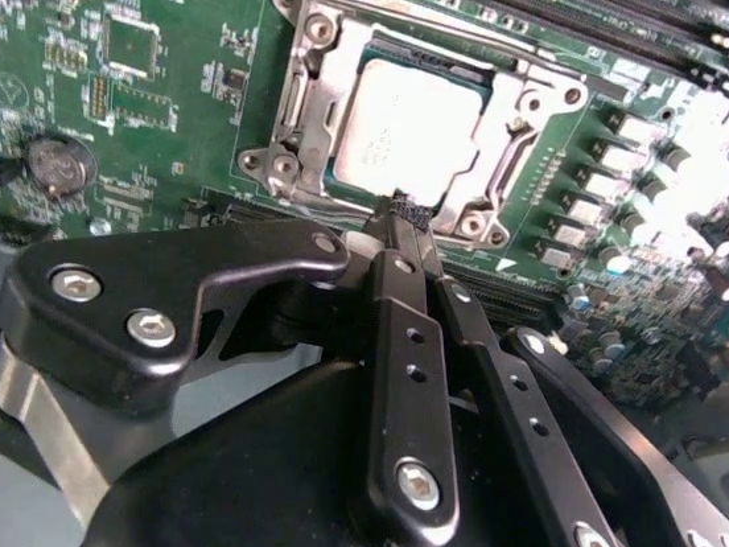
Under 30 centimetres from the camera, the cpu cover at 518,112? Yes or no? Yes.
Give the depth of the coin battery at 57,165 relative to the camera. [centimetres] Roughly 18.2 centimetres.
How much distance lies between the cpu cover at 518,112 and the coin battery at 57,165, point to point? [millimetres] Roughly 160 millimetres.
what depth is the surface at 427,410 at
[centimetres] Roughly 7.7 centimetres.
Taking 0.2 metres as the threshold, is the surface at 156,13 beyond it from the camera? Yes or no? No.
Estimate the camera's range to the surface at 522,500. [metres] Roughly 0.072 metres.
